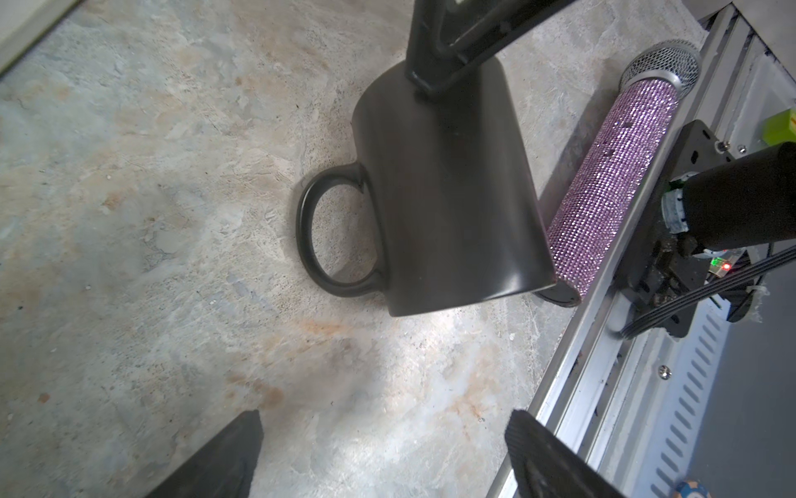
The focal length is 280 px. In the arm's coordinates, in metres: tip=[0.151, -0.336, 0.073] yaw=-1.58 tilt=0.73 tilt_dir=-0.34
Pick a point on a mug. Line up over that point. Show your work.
Mug: at (440, 167)
Spot straight below the gripper: (355, 382)
Offset right in the image ~ 0.026 m
Offset up in the image ~ 0.094 m
Image right, in the arm's axes = (cos(yaw), sin(yaw)) = (cos(-1.58), sin(-1.58)) = (-0.009, -1.000)
Image up, in the arm's axes = (-sin(yaw), cos(yaw)) = (1.000, -0.009)
Move = offset right * image right + offset up * image up = 0.026 * (-0.009, -1.000) + 0.094 * (1.000, -0.009) = (0.094, -0.027) m
Goal = tip + move = (0.151, -0.336) + (0.094, -0.027) = (0.245, -0.363) m
Length of the move = sqrt(0.094**2 + (-0.027)**2) = 0.098 m
Lined up before moving (within 0.02 m)? 0.098 >= 0.02, so no
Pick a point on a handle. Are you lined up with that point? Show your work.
Handle: at (349, 173)
Spot straight below the gripper: (355, 382)
Offset right in the image ~ -0.008 m
Offset up in the image ~ 0.112 m
Image right, in the arm's axes = (cos(yaw), sin(yaw)) = (cos(-1.58), sin(-1.58)) = (-0.009, -1.000)
Image up, in the arm's axes = (-sin(yaw), cos(yaw)) = (1.000, -0.009)
Move = offset right * image right + offset up * image up = -0.008 * (-0.009, -1.000) + 0.112 * (1.000, -0.009) = (0.112, 0.007) m
Goal = tip + move = (0.151, -0.336) + (0.112, 0.007) = (0.263, -0.329) m
Length of the move = sqrt(0.112**2 + 0.007**2) = 0.112 m
Lined up (within 0.02 m)? 0.112 >= 0.02, so no
